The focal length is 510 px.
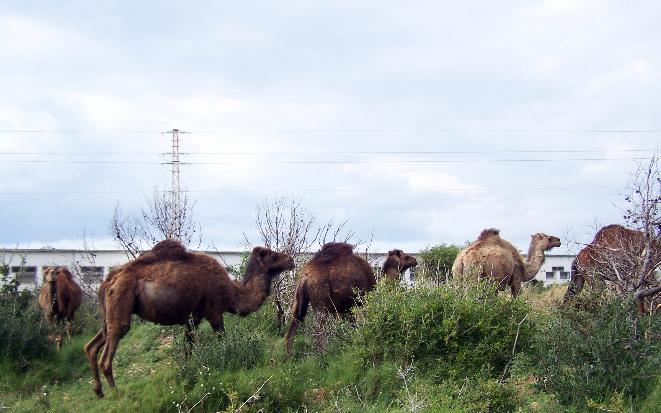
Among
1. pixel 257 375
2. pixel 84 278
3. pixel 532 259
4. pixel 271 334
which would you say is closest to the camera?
pixel 257 375

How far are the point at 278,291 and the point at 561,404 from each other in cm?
805

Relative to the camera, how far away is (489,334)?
861 cm

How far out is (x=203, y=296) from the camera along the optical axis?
9.70 meters

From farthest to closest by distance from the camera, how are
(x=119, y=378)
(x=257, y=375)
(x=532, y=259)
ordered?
(x=532, y=259), (x=119, y=378), (x=257, y=375)

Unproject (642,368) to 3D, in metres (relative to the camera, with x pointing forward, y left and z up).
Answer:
(6.89, -4.19, -2.18)

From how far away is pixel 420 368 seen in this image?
329 inches

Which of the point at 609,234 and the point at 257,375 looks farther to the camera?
the point at 609,234

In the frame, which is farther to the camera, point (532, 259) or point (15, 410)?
point (532, 259)

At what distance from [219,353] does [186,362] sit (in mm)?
557

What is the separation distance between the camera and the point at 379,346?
8.62 m

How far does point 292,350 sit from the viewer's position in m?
10.3

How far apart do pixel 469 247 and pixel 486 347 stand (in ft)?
16.7

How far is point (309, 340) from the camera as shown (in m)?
10.8

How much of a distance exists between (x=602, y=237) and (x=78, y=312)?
15.7m

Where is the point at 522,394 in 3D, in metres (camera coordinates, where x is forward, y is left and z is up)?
(7.81, -2.92, -2.86)

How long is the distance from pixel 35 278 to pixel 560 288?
75.3 feet

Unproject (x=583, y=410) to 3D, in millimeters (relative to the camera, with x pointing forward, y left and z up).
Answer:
(6711, -3311, -2681)

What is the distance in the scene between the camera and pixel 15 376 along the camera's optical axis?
10.3 m

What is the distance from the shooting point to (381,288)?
9578 millimetres

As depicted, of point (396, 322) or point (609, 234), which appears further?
point (609, 234)

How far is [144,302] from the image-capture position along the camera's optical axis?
903 centimetres

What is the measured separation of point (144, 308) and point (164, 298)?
36 cm
